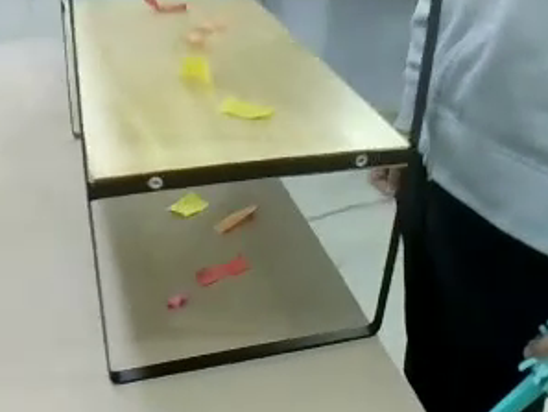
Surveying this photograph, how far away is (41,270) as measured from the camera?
0.548 meters

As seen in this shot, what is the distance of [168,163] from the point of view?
38.1 centimetres

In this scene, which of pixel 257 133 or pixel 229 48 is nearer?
pixel 257 133

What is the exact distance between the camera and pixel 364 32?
3488mm

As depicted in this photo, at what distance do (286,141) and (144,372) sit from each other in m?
0.189

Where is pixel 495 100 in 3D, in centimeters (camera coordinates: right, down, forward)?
(20.9, -10.3, 60.5)

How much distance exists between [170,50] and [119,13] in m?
0.130

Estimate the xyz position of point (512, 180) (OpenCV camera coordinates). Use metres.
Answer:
(0.230, -0.029, 0.619)

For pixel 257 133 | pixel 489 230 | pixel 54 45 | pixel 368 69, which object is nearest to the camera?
pixel 257 133

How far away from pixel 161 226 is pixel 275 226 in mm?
107

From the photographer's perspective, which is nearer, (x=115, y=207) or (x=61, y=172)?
(x=115, y=207)

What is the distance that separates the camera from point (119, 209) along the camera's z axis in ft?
2.087

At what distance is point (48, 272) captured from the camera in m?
0.546

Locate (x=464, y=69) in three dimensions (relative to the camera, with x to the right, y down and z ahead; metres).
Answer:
(0.186, -0.137, 0.630)

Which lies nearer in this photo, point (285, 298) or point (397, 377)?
point (397, 377)

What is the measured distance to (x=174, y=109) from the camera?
44.5 centimetres

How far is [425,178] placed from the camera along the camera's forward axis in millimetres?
748

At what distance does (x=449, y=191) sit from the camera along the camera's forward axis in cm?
69.3

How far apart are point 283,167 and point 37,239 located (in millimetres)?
298

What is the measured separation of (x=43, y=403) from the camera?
42.4 cm

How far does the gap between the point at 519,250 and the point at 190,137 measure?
40.1 centimetres

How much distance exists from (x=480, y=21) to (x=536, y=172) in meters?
0.157

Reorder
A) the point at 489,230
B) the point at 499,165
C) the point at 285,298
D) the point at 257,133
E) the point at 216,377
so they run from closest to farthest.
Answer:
the point at 257,133 → the point at 216,377 → the point at 285,298 → the point at 499,165 → the point at 489,230
